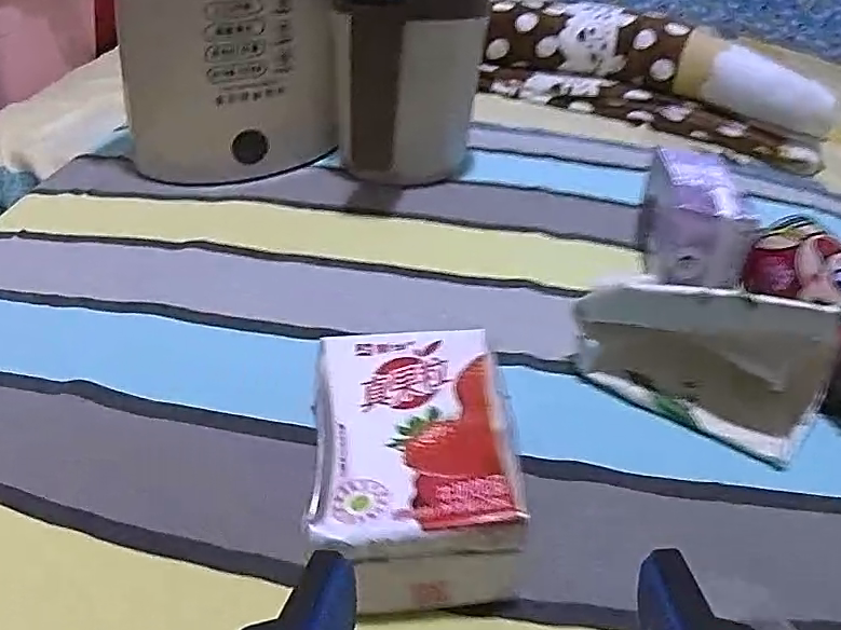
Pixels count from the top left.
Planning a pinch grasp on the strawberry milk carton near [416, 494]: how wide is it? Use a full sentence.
A grasp on the strawberry milk carton near [416, 494] requires a jaw opening of about 4.8 cm.
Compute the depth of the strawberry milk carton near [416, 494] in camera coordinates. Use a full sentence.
From where the picture was taken, the strawberry milk carton near [416, 494] is about 15.4 cm away.
